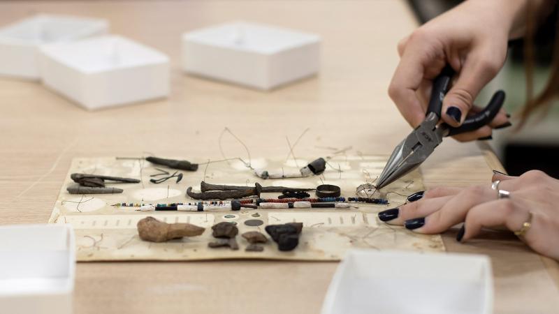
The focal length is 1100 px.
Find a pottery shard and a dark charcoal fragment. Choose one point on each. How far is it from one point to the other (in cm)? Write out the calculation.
Pottery shard: pixel (165, 230), depth ≈ 69.6 cm
Dark charcoal fragment: pixel (285, 234), depth ≈ 69.2 cm
Offset in the image plane ≈ 7.5 cm
Depth offset = 69.6 - 69.2 = 0.4 cm
Distance = √(offset in the image plane² + depth offset²) = √(7.5² + 0.4²) = 7.5 cm
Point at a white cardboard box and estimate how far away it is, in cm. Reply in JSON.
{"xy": [251, 54], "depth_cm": 98.3}
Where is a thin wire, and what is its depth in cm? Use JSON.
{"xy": [240, 141], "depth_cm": 87.3}
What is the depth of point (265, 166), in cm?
82.0
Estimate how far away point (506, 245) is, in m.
0.702
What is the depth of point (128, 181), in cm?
78.7
